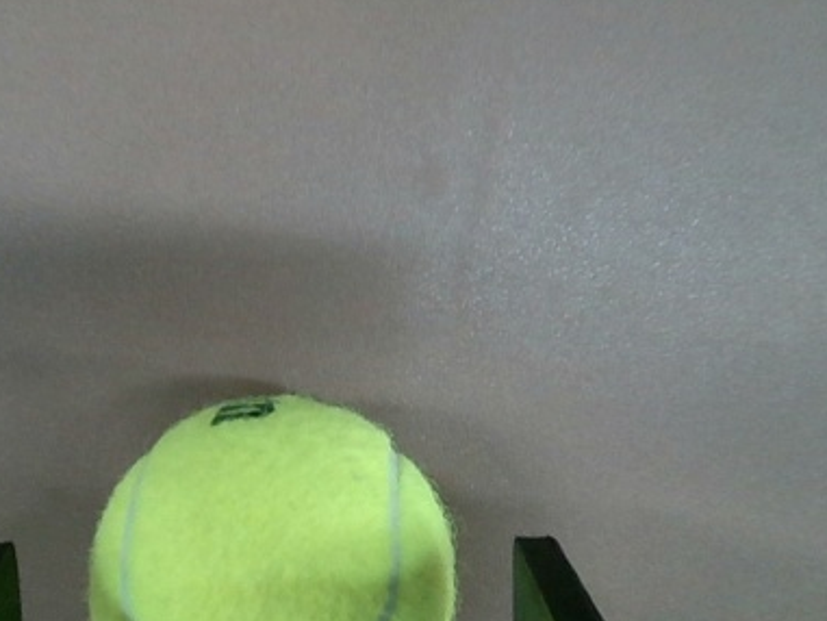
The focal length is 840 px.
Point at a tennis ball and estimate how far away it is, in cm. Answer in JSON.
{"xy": [270, 600], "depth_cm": 13.2}
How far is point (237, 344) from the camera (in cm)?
18.9
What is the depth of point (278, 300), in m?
0.19
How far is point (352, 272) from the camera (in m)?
0.19
